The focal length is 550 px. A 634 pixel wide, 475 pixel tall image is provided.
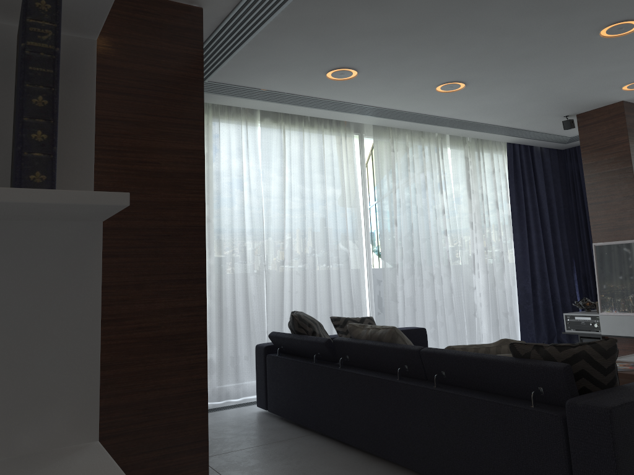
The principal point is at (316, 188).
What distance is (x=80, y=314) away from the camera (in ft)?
2.82

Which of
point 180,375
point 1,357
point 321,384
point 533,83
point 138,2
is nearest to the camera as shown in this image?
point 1,357

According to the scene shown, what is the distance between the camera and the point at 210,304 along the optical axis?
4.67 metres

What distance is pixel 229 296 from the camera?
15.6ft

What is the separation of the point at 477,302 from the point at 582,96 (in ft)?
8.19

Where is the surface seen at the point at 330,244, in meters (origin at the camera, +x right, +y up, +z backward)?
(0.13, -0.55, -5.40)

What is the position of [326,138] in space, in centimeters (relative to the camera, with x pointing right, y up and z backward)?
(10, 51, -558)

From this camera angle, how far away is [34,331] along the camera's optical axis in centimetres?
82

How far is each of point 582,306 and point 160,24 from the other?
5089mm

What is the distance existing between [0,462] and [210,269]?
158 inches

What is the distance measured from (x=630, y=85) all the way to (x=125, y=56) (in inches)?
168

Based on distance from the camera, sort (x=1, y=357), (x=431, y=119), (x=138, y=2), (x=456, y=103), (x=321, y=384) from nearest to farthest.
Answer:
(x=1, y=357)
(x=138, y=2)
(x=321, y=384)
(x=456, y=103)
(x=431, y=119)

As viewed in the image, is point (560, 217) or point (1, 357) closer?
point (1, 357)

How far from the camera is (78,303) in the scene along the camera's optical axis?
861 mm

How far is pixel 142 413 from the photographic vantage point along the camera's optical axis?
2.63 metres

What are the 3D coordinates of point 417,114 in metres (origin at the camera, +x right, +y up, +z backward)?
(1.00, 0.74, -5.44)

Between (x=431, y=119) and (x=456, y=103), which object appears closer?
(x=456, y=103)

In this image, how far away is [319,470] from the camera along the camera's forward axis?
9.25ft

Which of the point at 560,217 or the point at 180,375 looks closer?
the point at 180,375

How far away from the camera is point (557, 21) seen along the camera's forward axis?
3.55 m

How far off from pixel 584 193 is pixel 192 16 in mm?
5842

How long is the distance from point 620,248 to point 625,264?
0.15 meters

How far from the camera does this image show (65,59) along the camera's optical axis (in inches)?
39.5
